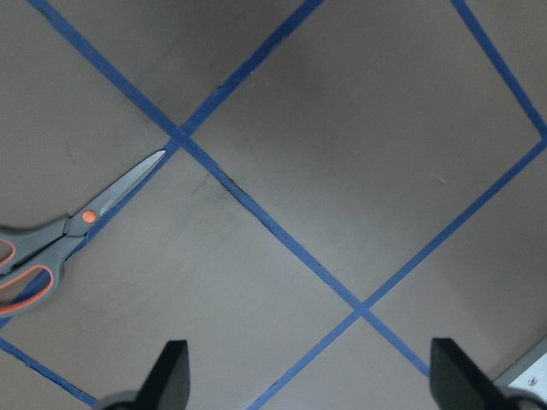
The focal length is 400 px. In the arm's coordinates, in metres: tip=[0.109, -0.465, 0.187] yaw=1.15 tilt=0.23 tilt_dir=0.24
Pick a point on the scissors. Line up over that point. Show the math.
Scissors: at (43, 248)
Where the gripper would land: (257, 209)
Error right in the image: about -0.179 m
Error up in the image: about -0.022 m
Image right, in the arm's axes = (cos(yaw), sin(yaw)) = (cos(1.15), sin(1.15)) = (0.408, 0.913)
Image up, in the arm's axes = (-sin(yaw), cos(yaw)) = (-0.913, 0.408)
Move = error right * image right + error up * image up = -0.179 * (0.408, 0.913) + (-0.022) * (-0.913, 0.408) = (-0.053, -0.172) m
Goal = tip + move = (0.109, -0.465) + (-0.053, -0.172) = (0.056, -0.637) m
Distance to move = sqrt((-0.053)^2 + (-0.172)^2) = 0.180 m
Already lined up (within 0.02 m)? 0.180 >= 0.02, so no
